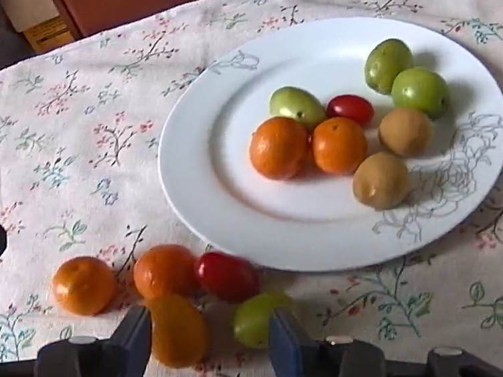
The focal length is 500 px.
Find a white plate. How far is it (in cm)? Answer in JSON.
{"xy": [213, 159], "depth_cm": 29.3}
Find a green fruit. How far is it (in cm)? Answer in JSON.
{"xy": [256, 319], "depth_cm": 20.4}
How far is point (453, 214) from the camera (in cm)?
21.0
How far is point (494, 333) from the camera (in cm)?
17.9
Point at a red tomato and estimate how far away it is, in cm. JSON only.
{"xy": [228, 277], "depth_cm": 22.2}
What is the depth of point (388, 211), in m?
0.228
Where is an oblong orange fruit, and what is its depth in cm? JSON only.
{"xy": [179, 330], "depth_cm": 20.6}
